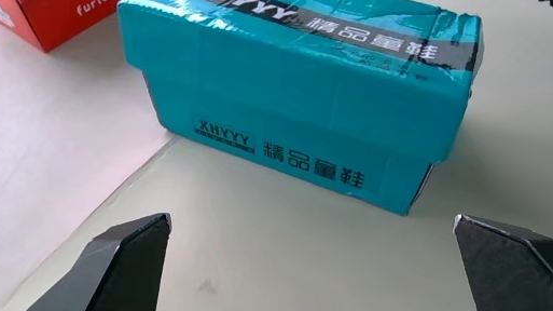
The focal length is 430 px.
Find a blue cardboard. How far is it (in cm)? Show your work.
Position in the image: (325, 82)
Edges: (120, 19), (459, 121)
Span in pixels = √((459 - 120)² + (121 - 19)²) = 354 px
Physical span ≈ 22.6 cm
Distance = focal length × physical span / span in pixels = 430 × 22.6 / 354 = 27.5 cm
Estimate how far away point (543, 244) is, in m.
0.076
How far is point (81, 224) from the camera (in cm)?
33.1
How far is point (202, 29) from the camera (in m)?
0.261
